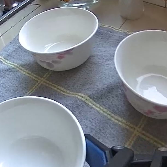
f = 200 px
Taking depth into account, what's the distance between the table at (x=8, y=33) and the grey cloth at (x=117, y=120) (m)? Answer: 0.282 m
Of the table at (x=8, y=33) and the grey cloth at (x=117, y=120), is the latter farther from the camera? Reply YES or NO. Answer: NO
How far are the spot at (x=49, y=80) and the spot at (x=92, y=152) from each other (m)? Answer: 0.176 m
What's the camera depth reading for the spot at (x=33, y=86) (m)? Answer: 0.275 m
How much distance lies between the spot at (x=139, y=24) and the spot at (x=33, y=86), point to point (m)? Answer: 0.217 m
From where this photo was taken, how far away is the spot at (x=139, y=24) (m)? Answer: 0.347 m
